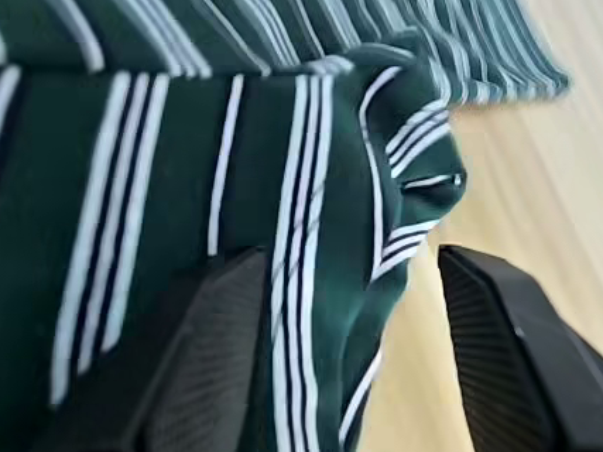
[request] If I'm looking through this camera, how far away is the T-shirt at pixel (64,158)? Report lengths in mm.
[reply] Around 91 millimetres.
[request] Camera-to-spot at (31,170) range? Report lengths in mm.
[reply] Around 88 millimetres.
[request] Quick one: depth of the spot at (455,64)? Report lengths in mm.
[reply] Approximately 235 millimetres.
